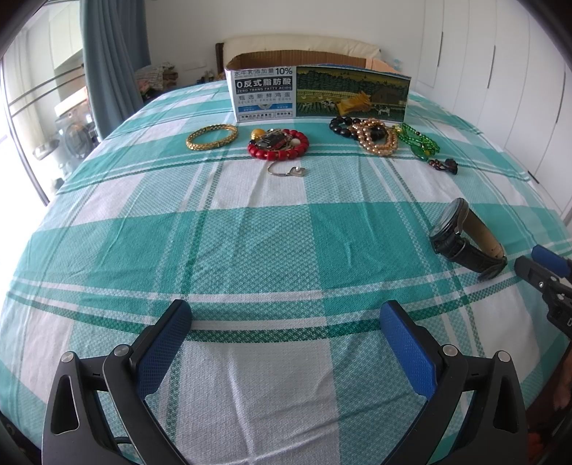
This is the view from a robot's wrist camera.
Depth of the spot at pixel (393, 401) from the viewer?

8 cm

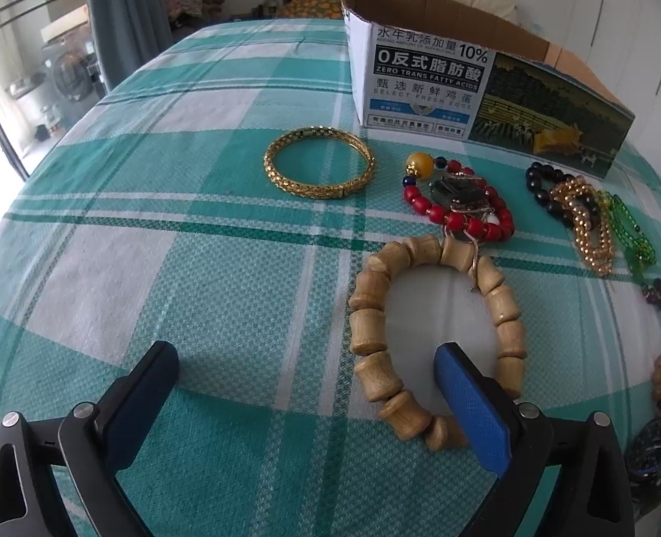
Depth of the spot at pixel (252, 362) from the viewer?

11 cm

